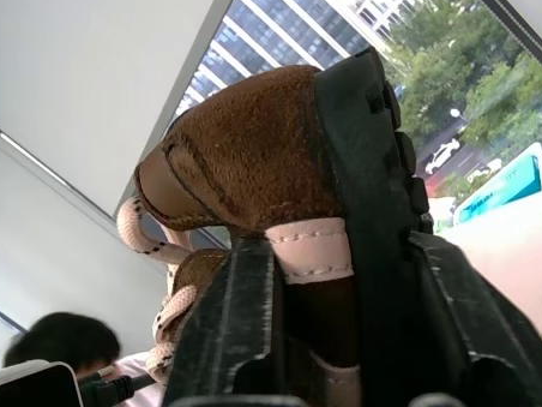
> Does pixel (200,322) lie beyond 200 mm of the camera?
Nope
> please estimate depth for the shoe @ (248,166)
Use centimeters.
9.5
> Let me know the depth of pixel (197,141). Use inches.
4.0
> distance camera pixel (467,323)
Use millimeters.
66
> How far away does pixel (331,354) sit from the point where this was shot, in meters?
0.091
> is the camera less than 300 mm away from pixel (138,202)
Yep
